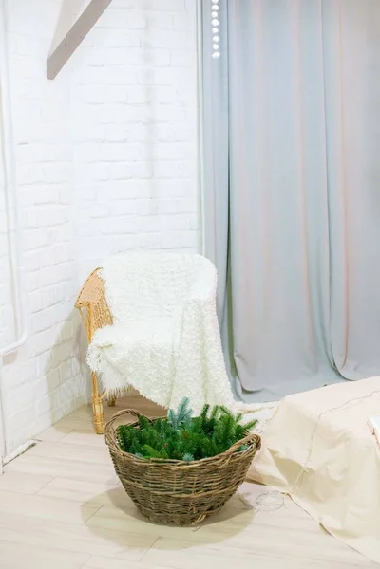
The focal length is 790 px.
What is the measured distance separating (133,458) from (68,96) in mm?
1858

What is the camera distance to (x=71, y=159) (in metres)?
3.57

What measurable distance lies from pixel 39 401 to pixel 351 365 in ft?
4.86

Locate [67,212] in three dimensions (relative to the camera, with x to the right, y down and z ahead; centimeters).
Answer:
(-55, -32, 354)

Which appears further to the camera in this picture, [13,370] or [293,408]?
[13,370]

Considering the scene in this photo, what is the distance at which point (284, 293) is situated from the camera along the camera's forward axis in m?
3.69

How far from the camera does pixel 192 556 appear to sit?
221 centimetres

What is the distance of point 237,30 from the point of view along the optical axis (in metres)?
3.49

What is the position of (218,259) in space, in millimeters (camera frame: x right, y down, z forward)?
(133, -116, 3611)

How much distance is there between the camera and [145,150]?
11.9 ft

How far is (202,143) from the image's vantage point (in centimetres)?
362

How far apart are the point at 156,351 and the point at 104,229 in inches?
34.3

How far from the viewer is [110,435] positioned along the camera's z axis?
249 cm

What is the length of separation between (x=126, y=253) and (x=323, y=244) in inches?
36.2

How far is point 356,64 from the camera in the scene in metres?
3.64

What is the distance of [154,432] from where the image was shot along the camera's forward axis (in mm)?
2471

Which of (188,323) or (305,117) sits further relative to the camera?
(305,117)

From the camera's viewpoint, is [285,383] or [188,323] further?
[285,383]

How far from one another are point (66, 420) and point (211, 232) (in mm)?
1058

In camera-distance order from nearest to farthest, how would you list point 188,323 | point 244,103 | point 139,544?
point 139,544 < point 188,323 < point 244,103

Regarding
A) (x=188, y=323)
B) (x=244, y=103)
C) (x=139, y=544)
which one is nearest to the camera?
(x=139, y=544)

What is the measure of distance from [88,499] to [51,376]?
2.93 ft

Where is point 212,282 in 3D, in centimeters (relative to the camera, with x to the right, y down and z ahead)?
(9, -1, 317)
